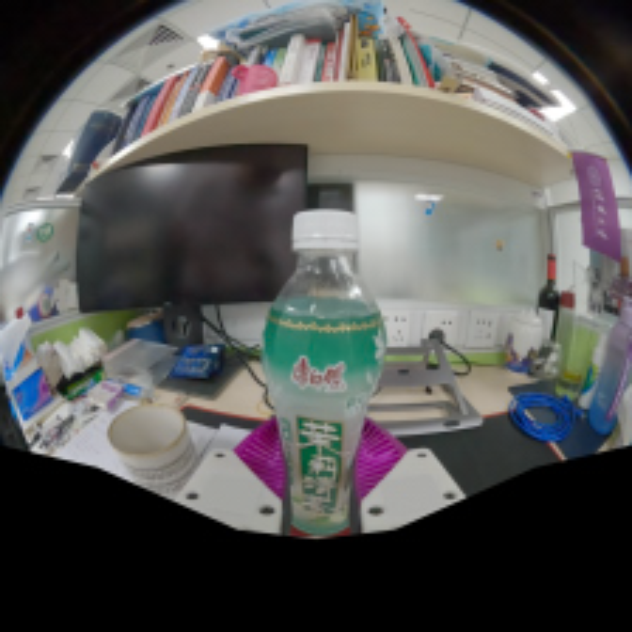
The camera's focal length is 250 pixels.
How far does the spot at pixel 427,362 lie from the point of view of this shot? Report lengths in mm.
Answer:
460mm.
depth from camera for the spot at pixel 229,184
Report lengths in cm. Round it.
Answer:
40cm.
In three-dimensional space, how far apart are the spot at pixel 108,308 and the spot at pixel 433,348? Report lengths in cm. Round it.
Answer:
69cm.
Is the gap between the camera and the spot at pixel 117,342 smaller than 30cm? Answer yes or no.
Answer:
No.
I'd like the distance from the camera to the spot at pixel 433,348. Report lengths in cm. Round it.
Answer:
44cm.
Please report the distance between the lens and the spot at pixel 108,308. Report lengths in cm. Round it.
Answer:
40cm.
